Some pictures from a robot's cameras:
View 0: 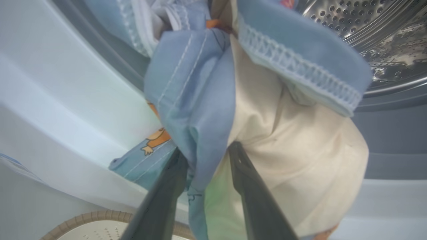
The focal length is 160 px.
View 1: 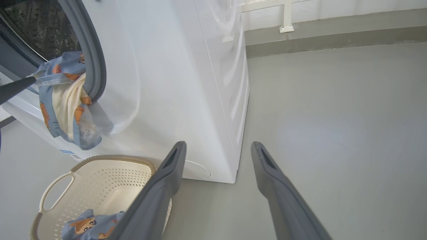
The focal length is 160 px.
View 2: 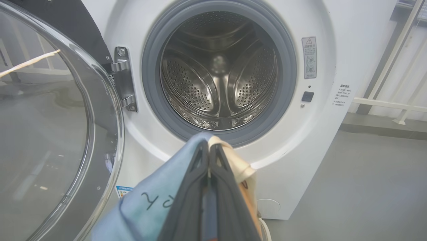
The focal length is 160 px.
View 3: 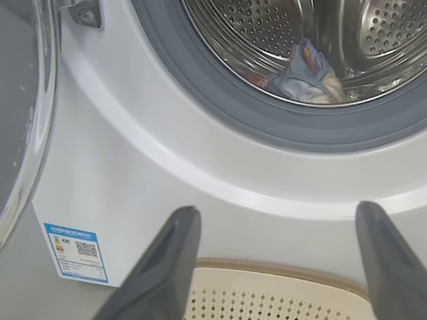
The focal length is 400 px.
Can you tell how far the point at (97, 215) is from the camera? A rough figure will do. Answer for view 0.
18 centimetres
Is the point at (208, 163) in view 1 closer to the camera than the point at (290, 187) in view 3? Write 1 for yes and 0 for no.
1
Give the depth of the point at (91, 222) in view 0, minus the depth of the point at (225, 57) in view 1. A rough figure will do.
-14 centimetres
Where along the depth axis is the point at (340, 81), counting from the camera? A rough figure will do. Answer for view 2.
32 centimetres
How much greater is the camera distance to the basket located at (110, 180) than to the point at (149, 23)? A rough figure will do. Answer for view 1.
33 centimetres
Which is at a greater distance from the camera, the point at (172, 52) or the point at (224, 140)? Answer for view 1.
The point at (224, 140)
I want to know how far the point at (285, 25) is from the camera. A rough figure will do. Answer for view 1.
85 centimetres
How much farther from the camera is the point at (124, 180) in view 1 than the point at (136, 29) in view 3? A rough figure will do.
14 centimetres
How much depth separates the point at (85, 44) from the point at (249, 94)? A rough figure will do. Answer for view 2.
15 centimetres
